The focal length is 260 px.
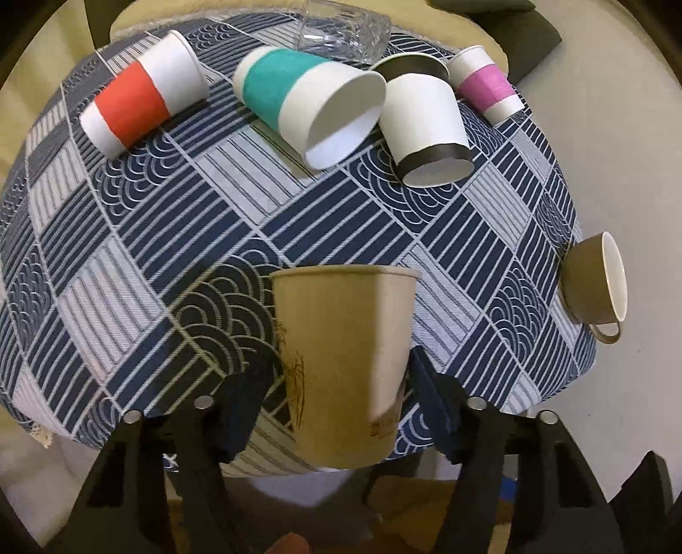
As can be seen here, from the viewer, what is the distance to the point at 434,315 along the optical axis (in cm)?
16.8

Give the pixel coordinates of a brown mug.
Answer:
(597, 285)

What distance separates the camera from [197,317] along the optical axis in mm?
133

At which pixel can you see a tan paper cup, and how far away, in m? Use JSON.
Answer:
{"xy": [343, 366], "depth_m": 0.091}

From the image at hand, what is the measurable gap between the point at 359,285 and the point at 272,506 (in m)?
0.66

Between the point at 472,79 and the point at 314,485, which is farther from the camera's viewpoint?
the point at 314,485

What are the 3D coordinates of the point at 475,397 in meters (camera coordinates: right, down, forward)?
(0.045, 0.038, 0.075)

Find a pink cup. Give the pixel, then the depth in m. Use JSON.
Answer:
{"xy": [486, 83], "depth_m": 0.190}

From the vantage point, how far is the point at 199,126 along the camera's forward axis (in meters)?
0.15

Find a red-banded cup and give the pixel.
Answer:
(141,93)

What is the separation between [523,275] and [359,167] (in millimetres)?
174

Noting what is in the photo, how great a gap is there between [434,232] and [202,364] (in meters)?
0.18

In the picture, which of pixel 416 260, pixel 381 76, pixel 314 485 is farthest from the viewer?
pixel 314 485

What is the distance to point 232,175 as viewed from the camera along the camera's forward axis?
0.15 meters

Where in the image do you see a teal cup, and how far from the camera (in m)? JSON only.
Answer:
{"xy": [307, 102], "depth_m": 0.110}

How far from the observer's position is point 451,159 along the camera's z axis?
139mm

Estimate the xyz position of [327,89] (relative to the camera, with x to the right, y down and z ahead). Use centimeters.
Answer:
(-0.7, -9.7, 10.4)

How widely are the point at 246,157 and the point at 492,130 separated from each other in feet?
0.91

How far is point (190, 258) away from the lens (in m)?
0.14

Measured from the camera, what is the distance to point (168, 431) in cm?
6.0

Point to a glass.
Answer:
(341,30)

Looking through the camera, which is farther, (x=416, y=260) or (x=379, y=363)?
(x=416, y=260)

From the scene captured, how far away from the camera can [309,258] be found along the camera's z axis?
15.7 centimetres
